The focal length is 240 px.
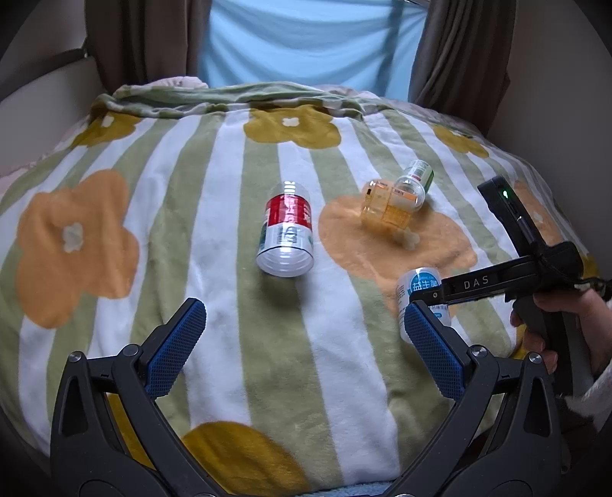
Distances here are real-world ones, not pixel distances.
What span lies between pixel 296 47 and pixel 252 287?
3.607 ft

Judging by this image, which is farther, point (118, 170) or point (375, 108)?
point (375, 108)

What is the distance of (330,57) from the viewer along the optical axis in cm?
90.7

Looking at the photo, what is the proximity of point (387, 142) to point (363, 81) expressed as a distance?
2.354 ft

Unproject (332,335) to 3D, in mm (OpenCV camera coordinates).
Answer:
(28, 109, 238)

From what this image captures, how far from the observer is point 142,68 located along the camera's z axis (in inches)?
23.21

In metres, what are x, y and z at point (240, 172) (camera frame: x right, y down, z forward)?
(-0.123, -0.114, 0.410)

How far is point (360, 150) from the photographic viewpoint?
1.726 ft

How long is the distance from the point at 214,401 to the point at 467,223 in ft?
1.669

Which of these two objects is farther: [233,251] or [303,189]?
[303,189]

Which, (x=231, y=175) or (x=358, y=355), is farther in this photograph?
(x=231, y=175)

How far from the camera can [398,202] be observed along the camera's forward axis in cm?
33.5

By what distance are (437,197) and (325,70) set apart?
2.984ft

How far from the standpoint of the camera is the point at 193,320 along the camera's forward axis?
0.097m

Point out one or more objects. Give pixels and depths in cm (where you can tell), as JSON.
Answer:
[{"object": "green-labelled small bottle", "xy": [419, 178], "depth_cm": 37.6}, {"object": "clear amber plastic bottle", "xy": [390, 207]}]

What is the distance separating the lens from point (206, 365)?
7.68 inches

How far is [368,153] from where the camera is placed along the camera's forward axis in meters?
0.520

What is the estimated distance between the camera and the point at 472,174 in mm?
523
